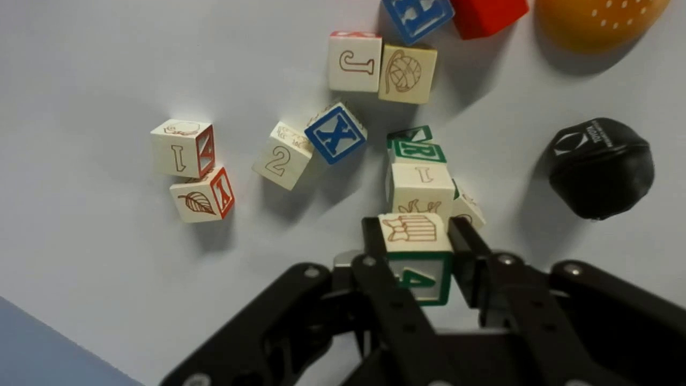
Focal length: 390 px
**Where in the image do you see a pale wooden cube, and how far from the camera (in metres)?**
(423, 276), 0.161 metres

